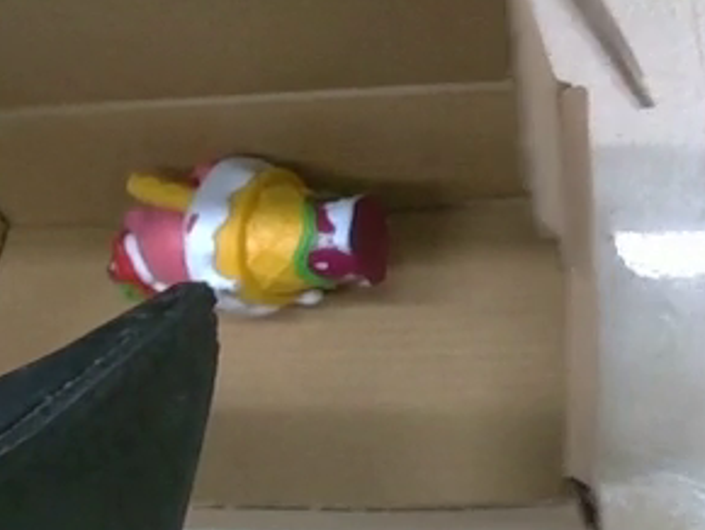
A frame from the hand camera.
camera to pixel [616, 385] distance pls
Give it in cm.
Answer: around 24.9 cm
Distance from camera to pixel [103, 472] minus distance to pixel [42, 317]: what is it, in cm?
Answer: around -18.2 cm
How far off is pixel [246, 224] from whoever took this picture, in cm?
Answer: around 23.2 cm
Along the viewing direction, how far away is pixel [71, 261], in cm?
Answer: around 29.3 cm
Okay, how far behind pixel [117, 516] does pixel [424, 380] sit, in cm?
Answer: around 14.1 cm
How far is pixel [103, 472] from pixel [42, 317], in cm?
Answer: around 19.2 cm
